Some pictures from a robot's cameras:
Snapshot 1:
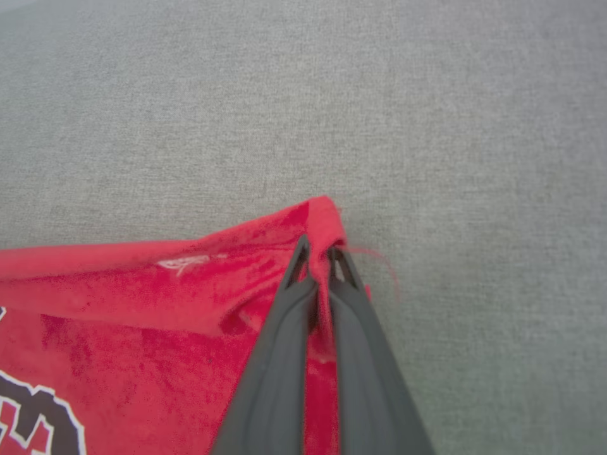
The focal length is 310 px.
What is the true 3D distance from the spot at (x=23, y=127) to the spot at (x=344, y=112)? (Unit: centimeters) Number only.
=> 24.0
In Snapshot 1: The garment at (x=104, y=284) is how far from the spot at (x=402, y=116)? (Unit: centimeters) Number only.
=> 18.6
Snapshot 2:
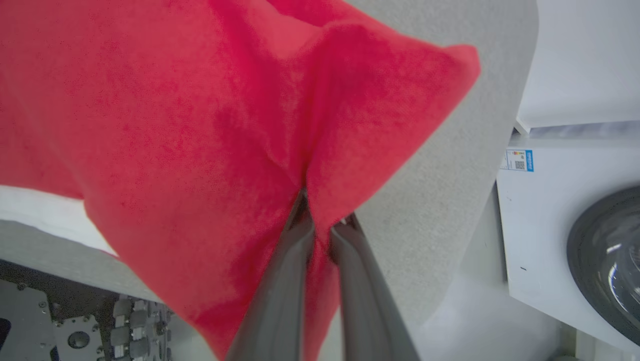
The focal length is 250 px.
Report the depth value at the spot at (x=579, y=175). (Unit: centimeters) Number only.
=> 55.4
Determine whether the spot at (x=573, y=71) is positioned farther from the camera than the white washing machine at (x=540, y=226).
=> No
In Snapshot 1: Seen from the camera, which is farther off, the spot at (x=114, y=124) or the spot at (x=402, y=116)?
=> spot at (x=114, y=124)
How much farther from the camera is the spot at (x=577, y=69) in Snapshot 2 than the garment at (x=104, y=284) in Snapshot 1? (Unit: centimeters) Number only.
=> 35.1
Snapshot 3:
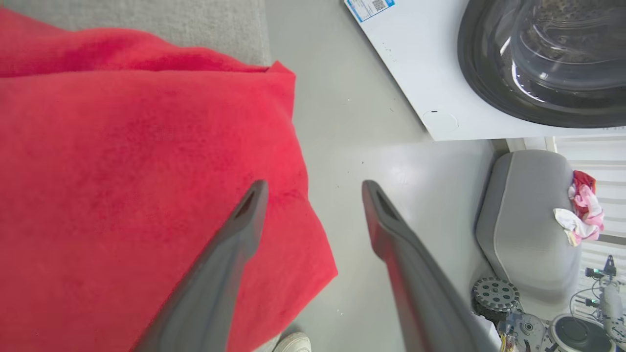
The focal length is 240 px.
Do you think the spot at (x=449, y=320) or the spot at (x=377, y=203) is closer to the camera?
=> spot at (x=449, y=320)
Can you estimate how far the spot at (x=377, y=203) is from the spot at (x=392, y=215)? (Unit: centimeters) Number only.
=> 0.7
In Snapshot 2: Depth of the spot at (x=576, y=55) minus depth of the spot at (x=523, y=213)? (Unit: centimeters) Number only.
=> -17.0
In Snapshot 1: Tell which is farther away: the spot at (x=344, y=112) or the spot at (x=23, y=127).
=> spot at (x=23, y=127)
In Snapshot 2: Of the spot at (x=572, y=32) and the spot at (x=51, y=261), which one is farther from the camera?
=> spot at (x=572, y=32)
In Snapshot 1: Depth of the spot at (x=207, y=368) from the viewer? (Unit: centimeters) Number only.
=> 14.7
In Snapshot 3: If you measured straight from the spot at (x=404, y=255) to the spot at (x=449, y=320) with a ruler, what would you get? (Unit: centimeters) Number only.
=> 2.0
